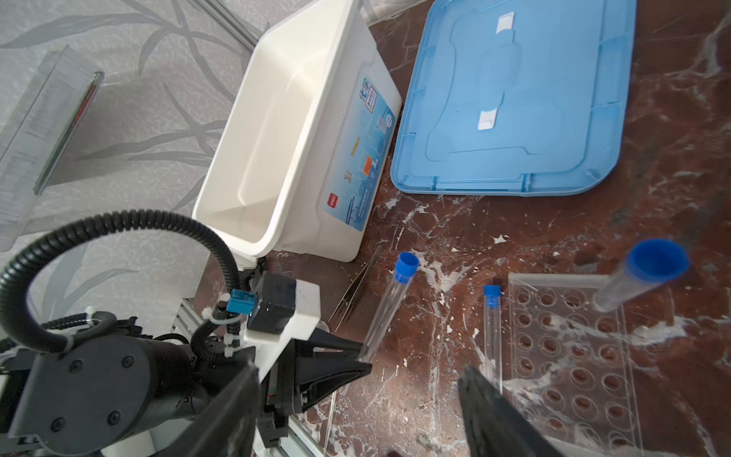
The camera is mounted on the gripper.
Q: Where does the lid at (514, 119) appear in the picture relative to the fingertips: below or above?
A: above
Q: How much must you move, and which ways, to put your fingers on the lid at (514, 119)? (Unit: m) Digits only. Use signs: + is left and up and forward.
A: (-0.195, 0.059, 0.270)
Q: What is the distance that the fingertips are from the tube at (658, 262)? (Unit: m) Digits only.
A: 0.129
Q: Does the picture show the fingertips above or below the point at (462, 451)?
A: above
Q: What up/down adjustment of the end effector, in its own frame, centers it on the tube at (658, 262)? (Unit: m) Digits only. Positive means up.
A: 0.030
